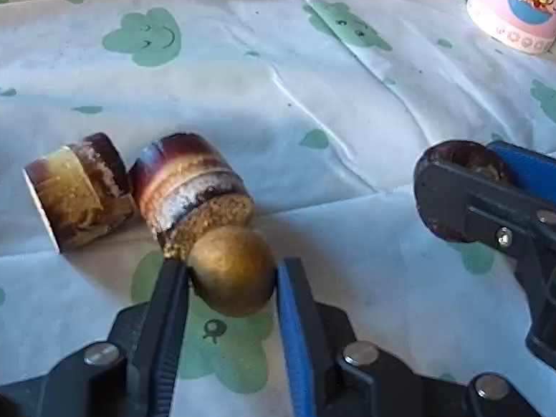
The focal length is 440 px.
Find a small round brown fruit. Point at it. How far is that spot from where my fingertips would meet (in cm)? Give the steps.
Where the fingertips would meet: at (230, 275), depth ≈ 13.1 cm
Small round brown fruit: at (229, 260), depth ≈ 11.4 cm
Ahead = object depth − fingertip depth = 11.4 − 13.1 = -1.7 cm
Right of the fingertips ≈ 0.0 cm
Down from the fingertips ≈ -0.9 cm
Straight-line distance = √(ahead² + right² + down²) = √((-1.7)² + 0.0² + (-0.9)²) = 1.9 cm
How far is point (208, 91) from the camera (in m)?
0.203
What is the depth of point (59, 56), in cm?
21.7
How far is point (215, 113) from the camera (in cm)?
19.4
